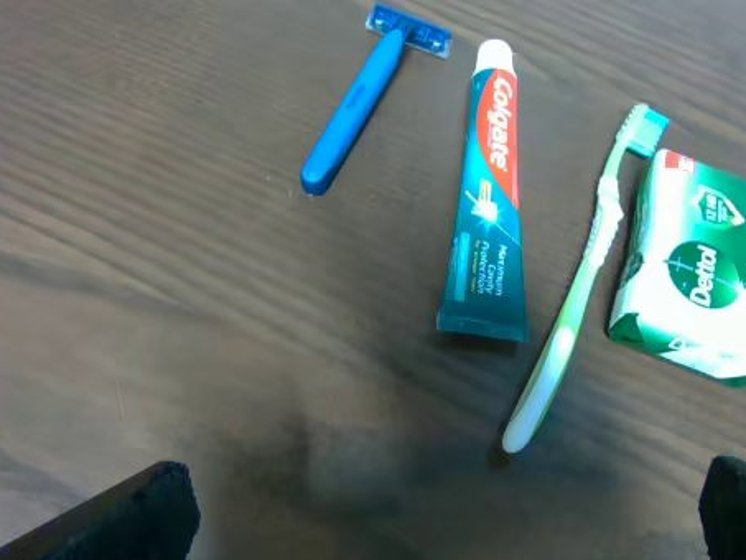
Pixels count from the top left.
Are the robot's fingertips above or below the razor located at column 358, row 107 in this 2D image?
In the 2D image, the robot's fingertips are below the razor located at column 358, row 107.

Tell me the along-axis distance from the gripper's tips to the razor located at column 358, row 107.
Close to 16.8 centimetres.

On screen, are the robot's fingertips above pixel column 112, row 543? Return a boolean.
True.

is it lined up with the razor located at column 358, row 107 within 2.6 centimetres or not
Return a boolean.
False

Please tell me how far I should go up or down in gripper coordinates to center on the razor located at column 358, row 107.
Shift 4.5 centimetres up.

